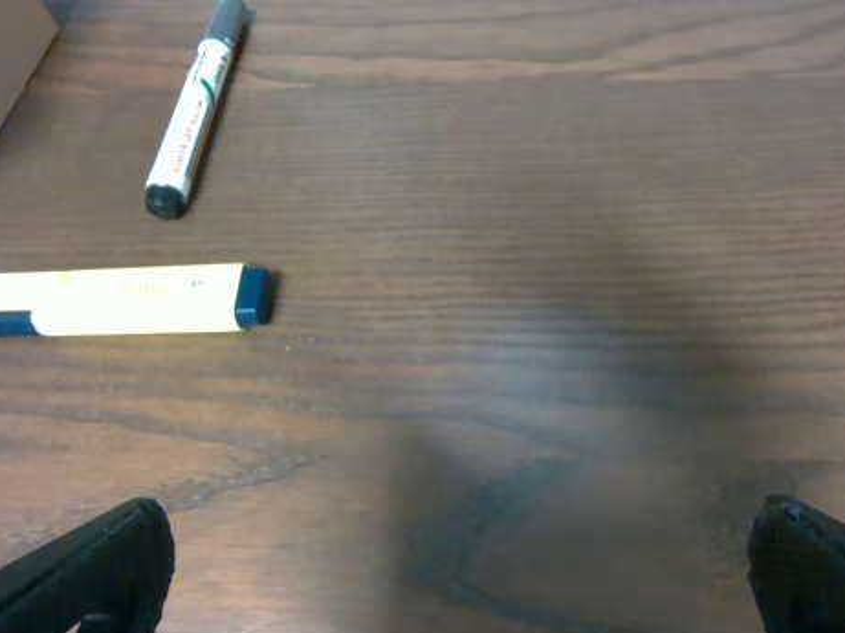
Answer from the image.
- gripper needs to avoid the black cap at (x=162, y=195) — move left or right?
- Right
- To decrease the distance from the black cap at (x=162, y=195), which vertical direction in the image should the gripper take?
- Up
